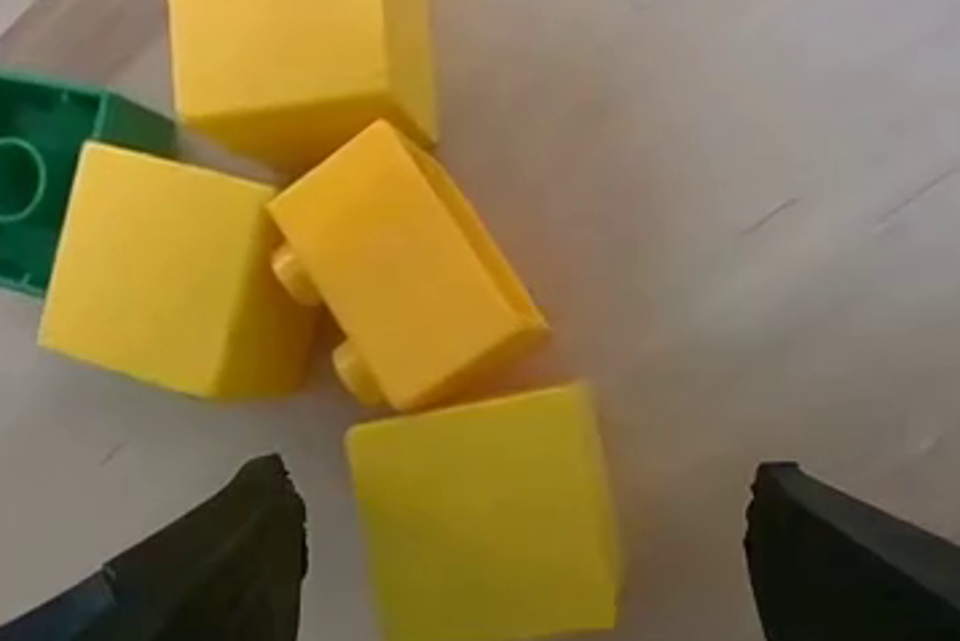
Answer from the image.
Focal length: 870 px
Q: Can you estimate how wide the small yellow block seen at x=170, y=309 actually is?
A: It measures about 3.6 cm.
Q: Give the depth of the green block seen at x=9, y=122 relative to the camera.
A: 13.4 cm or so.
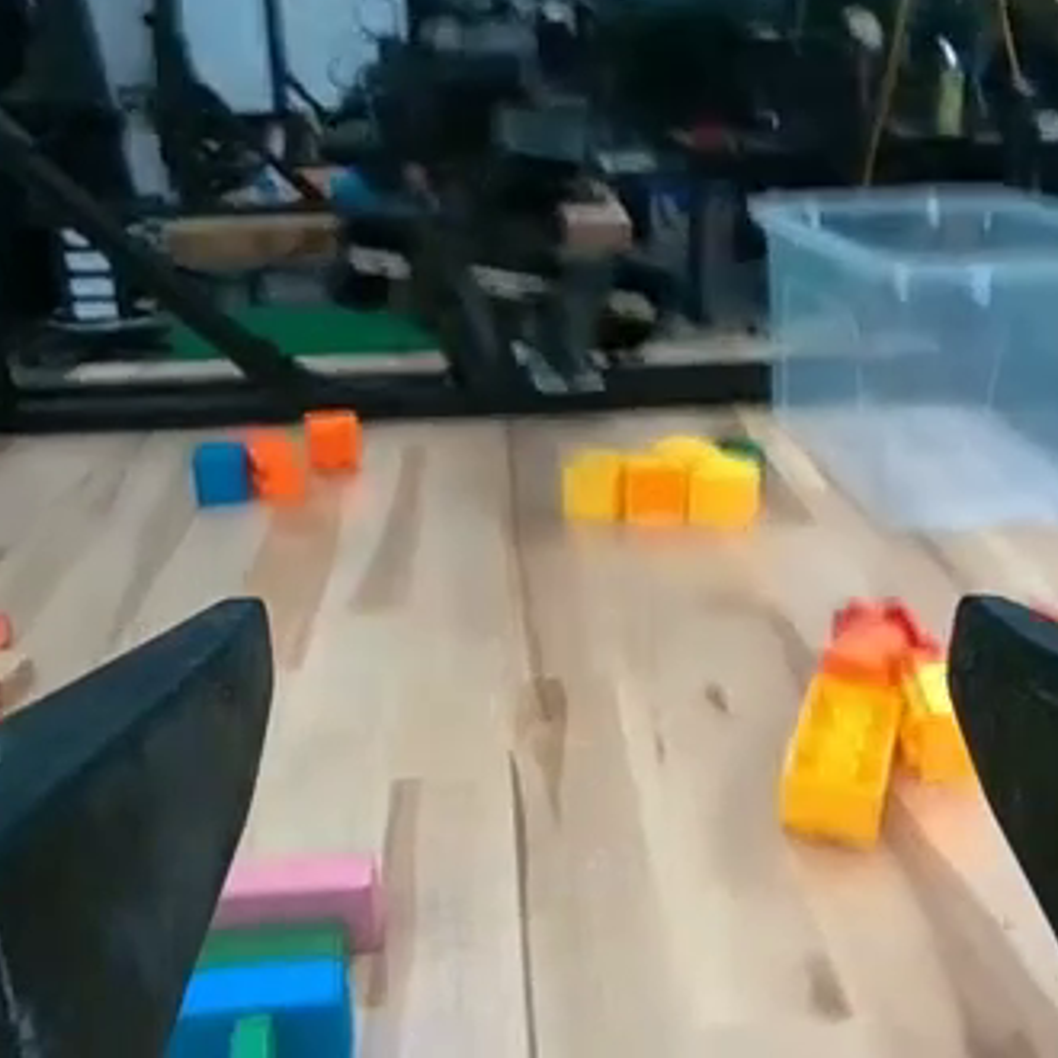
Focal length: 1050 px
Q: Can you estimate how wide the yellow block seen at x=838, y=755 actually is?
A: It measures about 3.4 cm.
Q: Give the depth of the green block seen at x=302, y=940 relative to the camera.
A: 28.7 cm or so.
